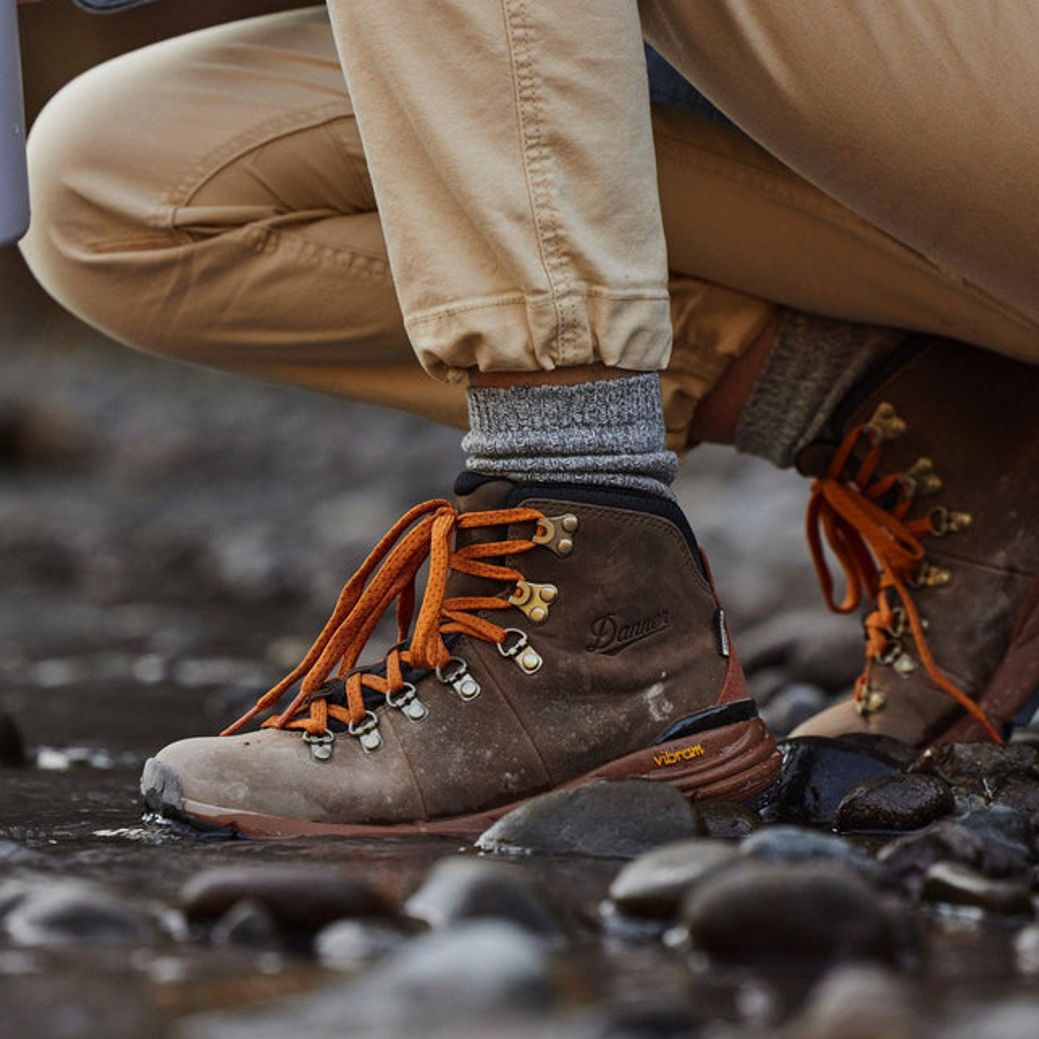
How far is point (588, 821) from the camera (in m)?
2.20
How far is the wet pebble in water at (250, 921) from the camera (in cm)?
207.0
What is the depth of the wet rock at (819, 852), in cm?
212.0
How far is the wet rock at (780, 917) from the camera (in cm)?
203.7
